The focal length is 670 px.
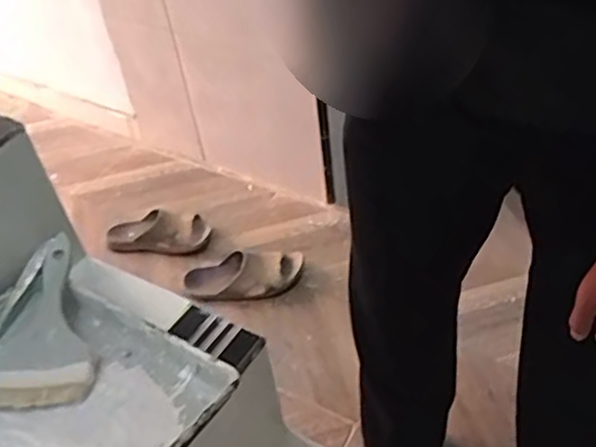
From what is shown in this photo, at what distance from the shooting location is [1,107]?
246.8cm

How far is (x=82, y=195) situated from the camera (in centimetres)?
193.0

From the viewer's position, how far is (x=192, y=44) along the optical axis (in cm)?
166.7

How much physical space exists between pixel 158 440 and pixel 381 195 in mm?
331

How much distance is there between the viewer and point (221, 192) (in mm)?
1877

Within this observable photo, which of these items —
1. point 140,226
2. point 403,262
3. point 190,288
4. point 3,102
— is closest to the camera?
point 403,262

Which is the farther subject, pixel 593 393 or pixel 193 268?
pixel 193 268

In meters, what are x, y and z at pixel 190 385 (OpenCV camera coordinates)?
(-0.102, 0.154, 0.643)

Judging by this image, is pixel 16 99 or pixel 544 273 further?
pixel 16 99

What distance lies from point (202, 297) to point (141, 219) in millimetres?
371

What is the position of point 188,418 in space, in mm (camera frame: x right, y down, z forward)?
(-101, 179, 622)

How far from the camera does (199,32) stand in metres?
1.66

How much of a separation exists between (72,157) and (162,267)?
2.022ft

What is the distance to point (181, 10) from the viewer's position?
1.62 m

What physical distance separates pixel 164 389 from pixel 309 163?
126.1 centimetres

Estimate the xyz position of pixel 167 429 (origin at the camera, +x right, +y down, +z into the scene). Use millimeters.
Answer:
(-118, 187, 613)

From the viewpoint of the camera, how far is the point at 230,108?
1.76m

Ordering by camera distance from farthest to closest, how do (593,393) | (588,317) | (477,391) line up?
(477,391) > (593,393) > (588,317)

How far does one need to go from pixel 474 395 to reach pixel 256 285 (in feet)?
1.75

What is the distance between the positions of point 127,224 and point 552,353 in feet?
3.93

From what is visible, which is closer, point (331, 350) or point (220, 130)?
point (331, 350)

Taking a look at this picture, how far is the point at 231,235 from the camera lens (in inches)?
68.28

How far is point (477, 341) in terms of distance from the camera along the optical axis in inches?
55.64
